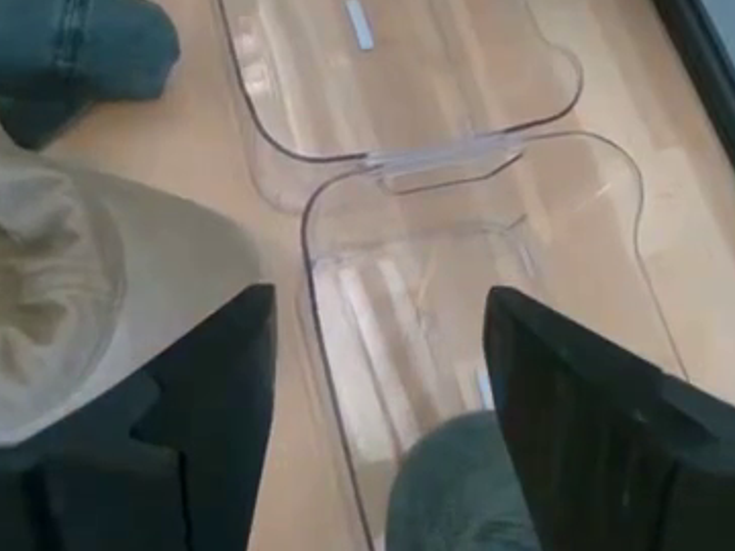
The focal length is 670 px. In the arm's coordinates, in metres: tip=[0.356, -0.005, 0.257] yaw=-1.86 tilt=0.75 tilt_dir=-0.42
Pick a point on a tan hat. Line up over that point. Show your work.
Tan hat: at (64, 268)
Where the gripper would land: (280, 435)
Offset right in the image ≈ -0.107 m
Offset up in the image ≈ 0.067 m
Image right, in the arm's axes = (cos(yaw), sin(yaw)) = (cos(-1.86), sin(-1.86)) = (-0.285, -0.958)
Image up, in the arm's axes = (-sin(yaw), cos(yaw)) = (0.958, -0.285)
Move = offset right × image right + offset up × image up = -0.107 × (-0.285, -0.958) + 0.067 × (0.958, -0.285) = (0.095, 0.083) m
Target = tip + move = (0.356, -0.005) + (0.095, 0.083) = (0.451, 0.078) m
Length of the move = √(0.095² + 0.083²) = 0.126 m
Lined up before the move (within 0.02 m)? 0.126 ≥ 0.02, so no
